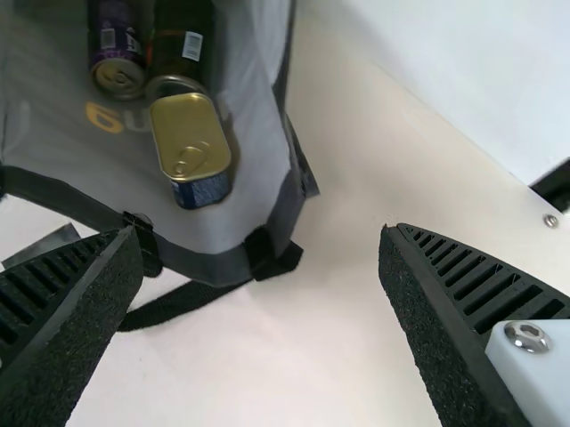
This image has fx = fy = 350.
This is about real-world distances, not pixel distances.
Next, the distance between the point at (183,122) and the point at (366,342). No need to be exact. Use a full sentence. The real-world distance between the point at (183,122) and the point at (366,342) is approximately 0.24 m.
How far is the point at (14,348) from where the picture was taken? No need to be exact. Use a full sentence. Measured from the camera, the point at (14,348) is 0.06 m away.
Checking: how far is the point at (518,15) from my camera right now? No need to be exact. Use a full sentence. In camera coordinates, the point at (518,15) has a depth of 0.28 m.
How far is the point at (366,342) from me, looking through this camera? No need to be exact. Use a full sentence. The point at (366,342) is at a depth of 0.29 m.
